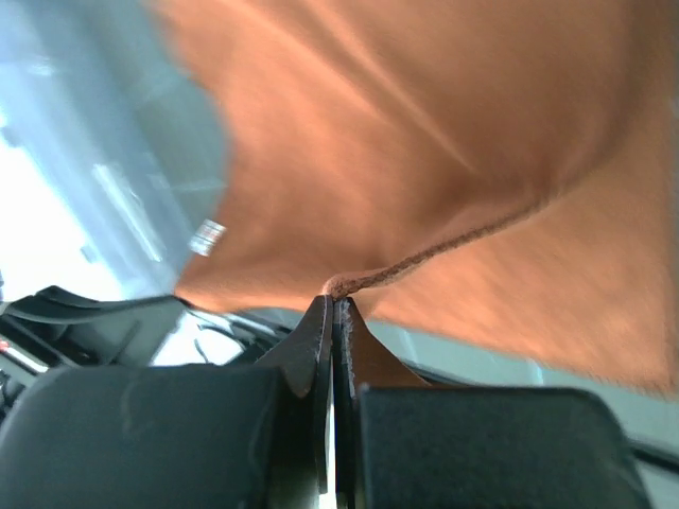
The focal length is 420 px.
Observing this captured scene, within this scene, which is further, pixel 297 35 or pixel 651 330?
pixel 297 35

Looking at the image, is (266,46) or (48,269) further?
(48,269)

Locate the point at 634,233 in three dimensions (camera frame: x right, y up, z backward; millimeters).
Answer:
(126, 9, -176)

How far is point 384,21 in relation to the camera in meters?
0.205

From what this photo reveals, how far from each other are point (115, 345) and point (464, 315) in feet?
0.815

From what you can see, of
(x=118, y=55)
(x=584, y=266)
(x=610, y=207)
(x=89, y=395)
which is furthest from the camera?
(x=118, y=55)

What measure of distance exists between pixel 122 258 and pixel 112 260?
18mm

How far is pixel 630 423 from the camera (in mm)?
231

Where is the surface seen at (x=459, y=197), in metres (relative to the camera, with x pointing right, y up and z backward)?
(0.066, 0.031, -0.229)

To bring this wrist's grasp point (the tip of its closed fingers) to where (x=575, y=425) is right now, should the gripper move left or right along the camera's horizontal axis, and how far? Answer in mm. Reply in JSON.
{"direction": "right", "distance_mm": 21}

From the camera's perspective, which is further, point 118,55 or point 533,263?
point 118,55

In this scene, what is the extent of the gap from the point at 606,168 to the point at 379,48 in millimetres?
124

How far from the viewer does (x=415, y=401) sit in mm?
33

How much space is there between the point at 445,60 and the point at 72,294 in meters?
0.316

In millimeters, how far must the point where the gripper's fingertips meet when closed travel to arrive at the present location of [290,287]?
139

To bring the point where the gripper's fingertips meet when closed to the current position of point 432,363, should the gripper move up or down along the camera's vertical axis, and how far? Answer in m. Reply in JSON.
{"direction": "down", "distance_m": 0.070}

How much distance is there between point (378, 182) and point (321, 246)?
66 millimetres

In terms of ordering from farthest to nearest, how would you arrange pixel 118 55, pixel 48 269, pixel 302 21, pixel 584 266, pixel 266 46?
pixel 48 269 → pixel 118 55 → pixel 266 46 → pixel 302 21 → pixel 584 266

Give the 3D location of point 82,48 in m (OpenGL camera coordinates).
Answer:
(-0.311, 0.247, -0.493)

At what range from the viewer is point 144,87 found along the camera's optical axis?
1.429 ft

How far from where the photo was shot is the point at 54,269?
67.6 cm

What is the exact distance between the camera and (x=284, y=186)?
1.066 ft

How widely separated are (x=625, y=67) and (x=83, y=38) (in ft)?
1.812

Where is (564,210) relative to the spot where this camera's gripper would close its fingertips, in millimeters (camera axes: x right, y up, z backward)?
(106, 38, -41)

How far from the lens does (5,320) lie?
0.287 metres

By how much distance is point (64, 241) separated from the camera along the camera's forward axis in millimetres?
681

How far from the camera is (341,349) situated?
9.5cm
